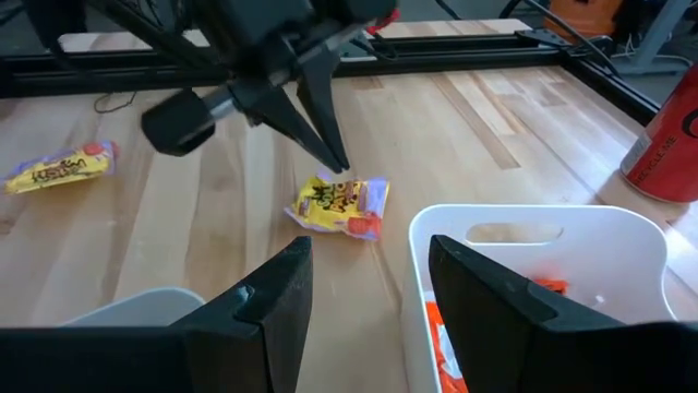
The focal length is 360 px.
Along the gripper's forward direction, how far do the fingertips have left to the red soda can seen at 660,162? 196 mm
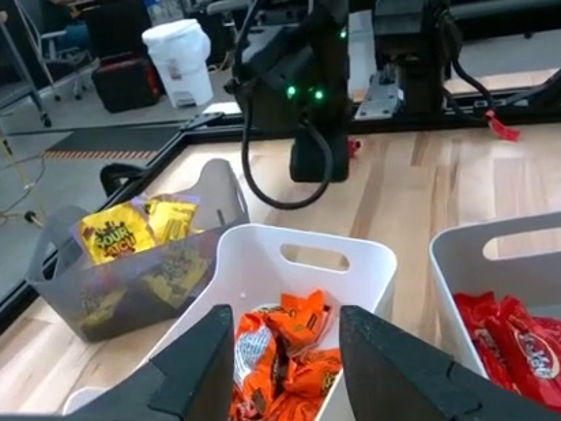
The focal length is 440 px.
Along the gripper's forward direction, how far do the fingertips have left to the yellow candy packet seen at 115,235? 296 mm
